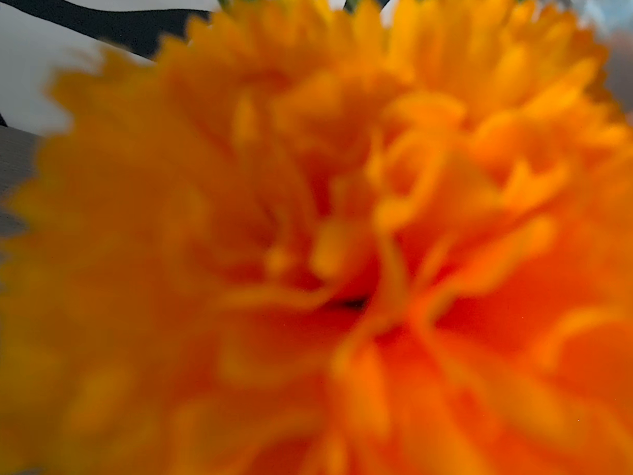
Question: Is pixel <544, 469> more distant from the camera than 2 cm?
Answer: Yes

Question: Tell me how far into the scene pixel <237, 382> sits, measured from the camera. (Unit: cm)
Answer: Approx. 7.2 cm

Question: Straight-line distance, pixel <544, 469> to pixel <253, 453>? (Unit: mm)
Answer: Approx. 46 mm

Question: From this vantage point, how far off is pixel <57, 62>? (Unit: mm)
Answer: Approx. 374 mm

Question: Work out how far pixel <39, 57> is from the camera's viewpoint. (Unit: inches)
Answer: Approx. 14.6 in

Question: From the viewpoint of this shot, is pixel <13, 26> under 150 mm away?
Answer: No

